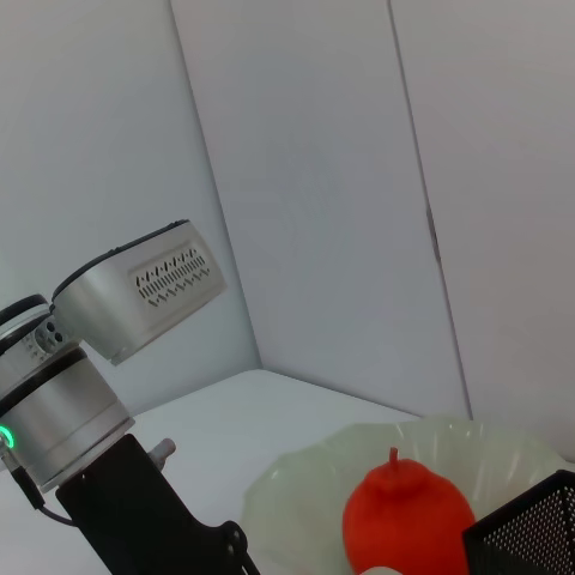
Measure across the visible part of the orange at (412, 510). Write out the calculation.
Real span ≈ 8.1 cm
Endpoints: (344, 510), (471, 510)
Span in the image = 471 − 344 = 127 px
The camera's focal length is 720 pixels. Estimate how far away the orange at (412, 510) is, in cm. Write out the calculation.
Distance from the camera = focal length × real span ÷ span in the image = 720 × 8.1 ÷ 127 = 45.9 cm
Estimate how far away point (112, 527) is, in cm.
36.3
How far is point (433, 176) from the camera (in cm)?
60.1
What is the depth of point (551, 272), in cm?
52.9
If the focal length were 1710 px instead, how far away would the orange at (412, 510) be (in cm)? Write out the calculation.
Distance from the camera = focal length × real span ÷ span in the image = 1710 × 8.1 ÷ 127 = 109.1 cm
